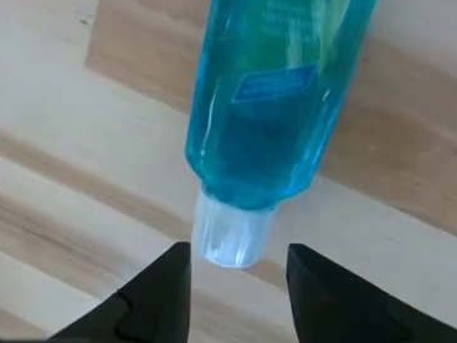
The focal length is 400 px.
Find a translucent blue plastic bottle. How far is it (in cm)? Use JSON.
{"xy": [291, 10], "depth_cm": 8.5}
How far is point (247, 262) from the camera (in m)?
0.116
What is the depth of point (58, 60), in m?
0.122
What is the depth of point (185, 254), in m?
0.097
